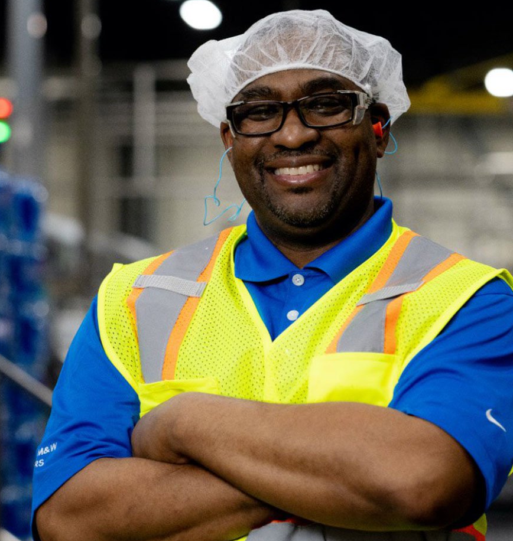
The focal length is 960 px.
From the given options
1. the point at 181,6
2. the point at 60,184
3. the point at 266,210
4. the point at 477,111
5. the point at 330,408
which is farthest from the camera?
the point at 60,184

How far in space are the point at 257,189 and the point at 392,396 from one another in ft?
1.56

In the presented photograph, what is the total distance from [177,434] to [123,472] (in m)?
0.11

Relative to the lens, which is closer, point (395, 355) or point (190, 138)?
point (395, 355)

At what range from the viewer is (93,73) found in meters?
6.85

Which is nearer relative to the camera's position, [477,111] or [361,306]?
[361,306]

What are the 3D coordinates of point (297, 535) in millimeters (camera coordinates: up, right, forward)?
(-398, 62, 1443)

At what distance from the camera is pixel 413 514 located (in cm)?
133

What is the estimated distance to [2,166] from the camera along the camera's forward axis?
6.84m

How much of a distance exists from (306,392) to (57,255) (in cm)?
690

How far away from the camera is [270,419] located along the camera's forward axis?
142cm

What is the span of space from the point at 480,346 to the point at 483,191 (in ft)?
33.2

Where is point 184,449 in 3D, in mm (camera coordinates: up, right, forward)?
(-272, -109, 1467)

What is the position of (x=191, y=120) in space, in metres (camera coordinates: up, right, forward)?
(1.73, -0.76, 11.21)

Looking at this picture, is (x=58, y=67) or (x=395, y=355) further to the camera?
(x=58, y=67)

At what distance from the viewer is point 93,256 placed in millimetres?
6492

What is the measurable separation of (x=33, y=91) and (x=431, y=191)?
634 cm

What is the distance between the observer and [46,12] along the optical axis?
1016cm

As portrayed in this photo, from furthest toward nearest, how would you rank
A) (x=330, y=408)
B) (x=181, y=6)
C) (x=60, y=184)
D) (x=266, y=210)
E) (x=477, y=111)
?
1. (x=60, y=184)
2. (x=477, y=111)
3. (x=181, y=6)
4. (x=266, y=210)
5. (x=330, y=408)

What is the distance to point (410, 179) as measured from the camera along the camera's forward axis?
11.2m

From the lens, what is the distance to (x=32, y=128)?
21.1ft

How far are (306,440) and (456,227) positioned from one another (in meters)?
10.7

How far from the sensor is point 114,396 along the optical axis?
1.61 meters
